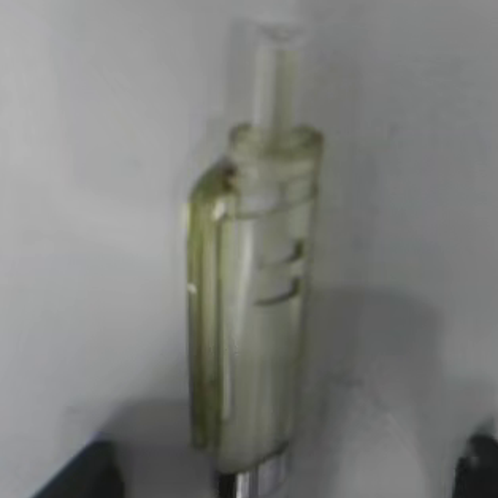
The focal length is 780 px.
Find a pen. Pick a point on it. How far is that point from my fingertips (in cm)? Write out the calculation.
Where the fingertips would meet: pixel (284, 461), depth ≈ 12.1 cm
Pen: pixel (254, 199), depth ≈ 8.8 cm
Forward = object depth - fingertip depth = 8.8 - 12.1 = -3.3 cm
Right of the fingertips ≈ -0.3 cm
Down from the fingertips ≈ -3.7 cm
Total distance = √(forward² + right² + down²) = √((-3.3)² + (-0.3)² + (-3.7)²) = 5.0 cm
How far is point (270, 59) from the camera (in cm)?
8.7
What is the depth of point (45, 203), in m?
0.099
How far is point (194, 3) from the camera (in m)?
0.087
